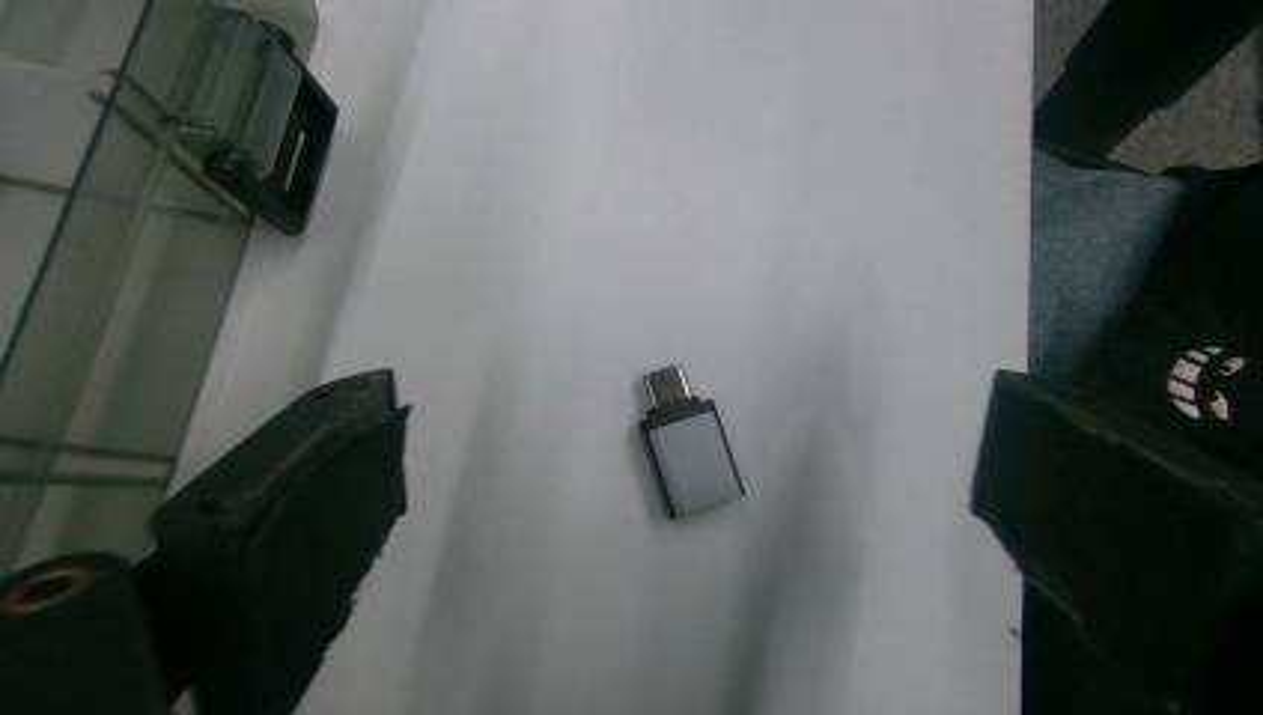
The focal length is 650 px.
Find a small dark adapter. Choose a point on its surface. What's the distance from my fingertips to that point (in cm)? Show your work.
Where the fingertips would meet: pixel (690, 394), depth ~ 11.2 cm
Small dark adapter: pixel (680, 427), depth ~ 11.4 cm
Forward = object depth - fingertip depth = 11.4 - 11.2 = 0.2 cm
Right of the fingertips ~ -0.2 cm
Down from the fingertips ~ 0.6 cm
Distance = sqrt(forward**2 + right**2 + down**2) = sqrt(0.2**2 + (-0.2)**2 + 0.6**2) = 0.7 cm
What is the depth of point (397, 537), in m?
0.111
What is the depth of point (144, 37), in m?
0.085
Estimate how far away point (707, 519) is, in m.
0.116
